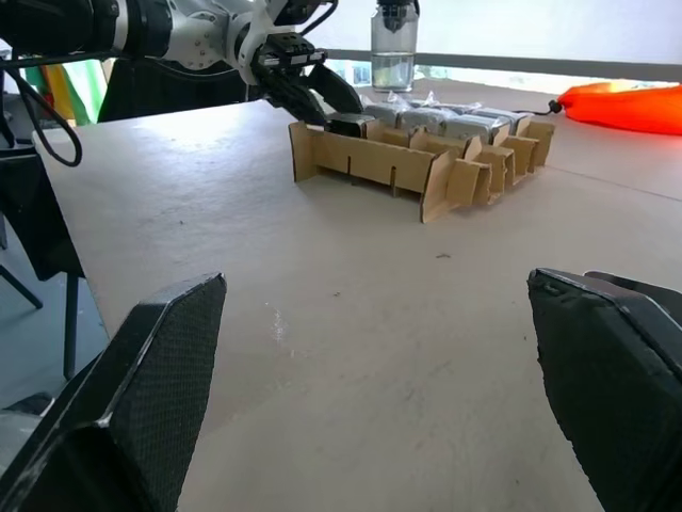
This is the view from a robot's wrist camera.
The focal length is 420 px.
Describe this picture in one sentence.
Between two black gripper fingers, a table is seen with a divided cardboard holder on it, another robot arm reaching toward the holder, a clear bottle behind it and a bright orange item to the right.
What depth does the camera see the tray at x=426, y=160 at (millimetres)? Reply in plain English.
The tray at x=426, y=160 is at a depth of 310 mm.
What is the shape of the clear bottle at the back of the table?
Roughly cylindrical
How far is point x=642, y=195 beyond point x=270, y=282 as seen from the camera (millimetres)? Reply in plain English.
Compared with point x=270, y=282, point x=642, y=195 is farther from the lens by 96 mm.
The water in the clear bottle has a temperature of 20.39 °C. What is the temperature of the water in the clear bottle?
The water in the clear bottle is at 20.39 °C.
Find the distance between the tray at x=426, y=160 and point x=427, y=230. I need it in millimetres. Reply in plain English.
The segment joining the tray at x=426, y=160 and point x=427, y=230 has a length of 56 mm.
